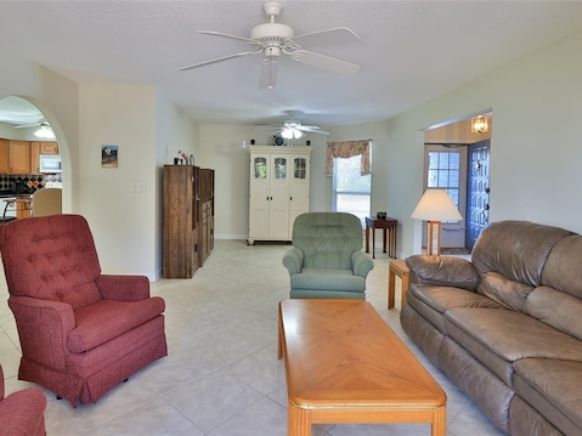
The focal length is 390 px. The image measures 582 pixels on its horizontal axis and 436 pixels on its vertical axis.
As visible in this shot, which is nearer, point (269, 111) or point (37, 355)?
point (37, 355)

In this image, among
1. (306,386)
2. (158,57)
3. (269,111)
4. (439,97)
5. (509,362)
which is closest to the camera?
(306,386)

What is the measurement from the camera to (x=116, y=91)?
175 inches

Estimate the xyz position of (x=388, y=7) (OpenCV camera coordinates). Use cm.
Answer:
(60, -130, 242)

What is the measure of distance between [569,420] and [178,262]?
4.13 metres

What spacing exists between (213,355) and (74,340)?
3.23 ft

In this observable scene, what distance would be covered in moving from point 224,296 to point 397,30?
293 centimetres

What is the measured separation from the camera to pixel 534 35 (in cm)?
288

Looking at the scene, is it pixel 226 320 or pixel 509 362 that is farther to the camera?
pixel 226 320

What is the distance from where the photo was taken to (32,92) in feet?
11.6

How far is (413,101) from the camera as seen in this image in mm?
5201

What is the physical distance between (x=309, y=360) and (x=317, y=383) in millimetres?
213

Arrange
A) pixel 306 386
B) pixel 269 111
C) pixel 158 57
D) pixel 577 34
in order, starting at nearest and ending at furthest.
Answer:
pixel 306 386, pixel 577 34, pixel 158 57, pixel 269 111

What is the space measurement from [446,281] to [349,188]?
4.71 metres

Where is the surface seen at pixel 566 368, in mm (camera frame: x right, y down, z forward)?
(1168, 639, 1685)

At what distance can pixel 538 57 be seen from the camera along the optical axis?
3149 mm

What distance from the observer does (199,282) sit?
15.3 ft

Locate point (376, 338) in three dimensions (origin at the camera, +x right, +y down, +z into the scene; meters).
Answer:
(0.45, 0.64, 2.07)

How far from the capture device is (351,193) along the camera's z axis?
7529mm

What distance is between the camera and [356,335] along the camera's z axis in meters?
2.10

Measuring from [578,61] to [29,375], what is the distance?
411 centimetres

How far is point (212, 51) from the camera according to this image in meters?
3.23

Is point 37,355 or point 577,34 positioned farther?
point 577,34
